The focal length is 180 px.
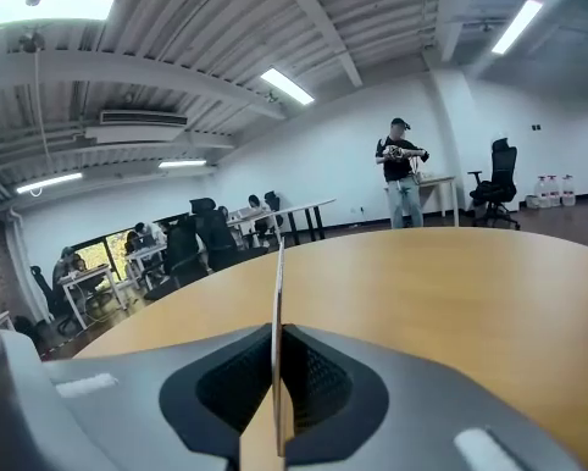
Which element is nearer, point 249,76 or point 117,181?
point 249,76

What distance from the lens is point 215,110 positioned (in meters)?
3.06

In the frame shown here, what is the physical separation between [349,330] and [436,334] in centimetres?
10.9

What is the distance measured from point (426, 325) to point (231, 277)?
460 mm

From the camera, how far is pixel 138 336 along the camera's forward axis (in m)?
0.28

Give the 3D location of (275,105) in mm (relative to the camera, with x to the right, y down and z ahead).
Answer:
(-379, -2765, 3427)

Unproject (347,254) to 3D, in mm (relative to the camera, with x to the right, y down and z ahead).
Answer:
(141, 50, 480)

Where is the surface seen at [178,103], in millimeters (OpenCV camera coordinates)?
(-1918, -2247, 2380)

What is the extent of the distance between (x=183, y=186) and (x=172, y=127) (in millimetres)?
2998

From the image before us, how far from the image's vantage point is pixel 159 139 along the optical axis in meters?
2.76

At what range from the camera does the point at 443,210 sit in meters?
2.85

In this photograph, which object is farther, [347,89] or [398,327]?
[347,89]

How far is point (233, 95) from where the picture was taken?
245.3 cm

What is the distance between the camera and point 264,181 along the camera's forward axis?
459.3 cm

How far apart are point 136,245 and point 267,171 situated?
11.196 feet

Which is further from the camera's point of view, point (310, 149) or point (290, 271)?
point (310, 149)

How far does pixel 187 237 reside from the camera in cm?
167.0

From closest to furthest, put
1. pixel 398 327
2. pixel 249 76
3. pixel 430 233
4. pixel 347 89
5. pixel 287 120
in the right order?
pixel 398 327 → pixel 430 233 → pixel 249 76 → pixel 347 89 → pixel 287 120

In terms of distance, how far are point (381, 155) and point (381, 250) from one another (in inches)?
92.01

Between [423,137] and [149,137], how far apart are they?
191.57 inches

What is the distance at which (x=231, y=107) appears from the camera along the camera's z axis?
10.353 ft

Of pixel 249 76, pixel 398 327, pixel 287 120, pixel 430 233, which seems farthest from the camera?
pixel 287 120

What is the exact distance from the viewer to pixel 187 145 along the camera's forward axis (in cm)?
358.2
